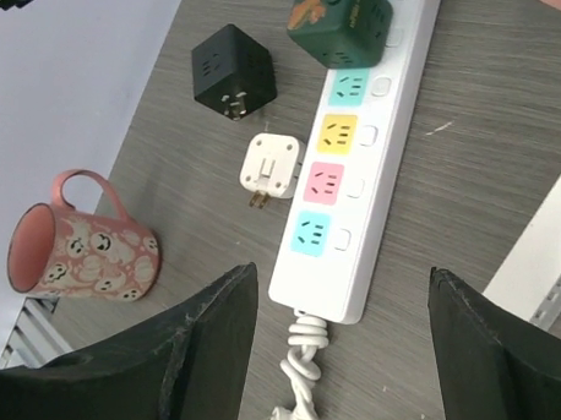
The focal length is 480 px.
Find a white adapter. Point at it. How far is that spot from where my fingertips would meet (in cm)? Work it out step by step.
Where the fingertips would meet: at (339, 280), depth ≈ 14.9 cm
White adapter: at (274, 156), depth ≈ 44.4 cm
Ahead = object depth − fingertip depth = 44.4 − 14.9 = 29.5 cm
Right of the fingertips ≈ -6.5 cm
Down from the fingertips ≈ -7.9 cm
Straight-line distance = √(ahead² + right² + down²) = √(29.5² + (-6.5)² + (-7.9)²) = 31.2 cm
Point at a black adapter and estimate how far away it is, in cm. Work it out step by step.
Pixel: (230, 64)
Opposite edges: (207, 40), (256, 109)
Size in the image = √((256 − 207)² + (109 − 40)²) = 85 px
Actual size ≈ 7.9 cm
Depth = focal length × actual size ÷ size in the image = 480 × 7.9 ÷ 85 = 44.6 cm
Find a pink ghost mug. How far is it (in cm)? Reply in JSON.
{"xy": [67, 252], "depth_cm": 43.8}
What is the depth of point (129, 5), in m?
0.637
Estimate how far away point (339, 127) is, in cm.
39.2
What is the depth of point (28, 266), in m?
0.465
